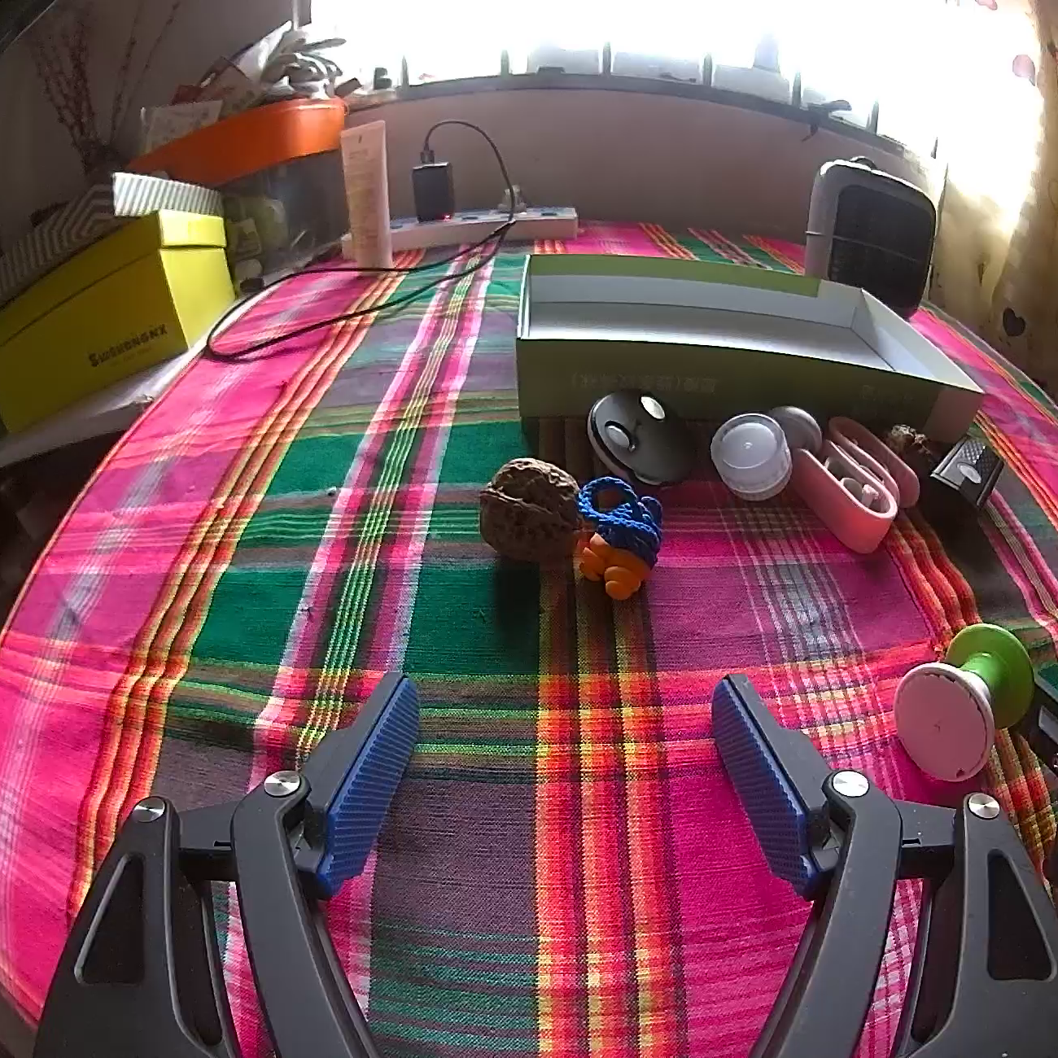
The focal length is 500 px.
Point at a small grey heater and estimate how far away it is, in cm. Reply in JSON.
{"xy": [872, 229], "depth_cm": 28.8}
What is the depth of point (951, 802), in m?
0.095
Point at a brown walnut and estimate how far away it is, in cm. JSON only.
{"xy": [530, 509], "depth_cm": 13.7}
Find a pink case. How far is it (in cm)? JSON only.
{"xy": [851, 489], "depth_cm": 16.2}
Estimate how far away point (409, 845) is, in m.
0.096
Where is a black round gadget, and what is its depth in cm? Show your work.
Pixel: (636, 436)
Edge pixels: (595, 403), (685, 478)
Size in pixels = sqrt((685 - 595)**2 + (478 - 403)**2) = 117 px
True size ~ 4.1 cm
Depth = focal length * true size / size in pixels = 500 * 4.1 / 117 = 17.5 cm
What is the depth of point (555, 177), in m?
0.543
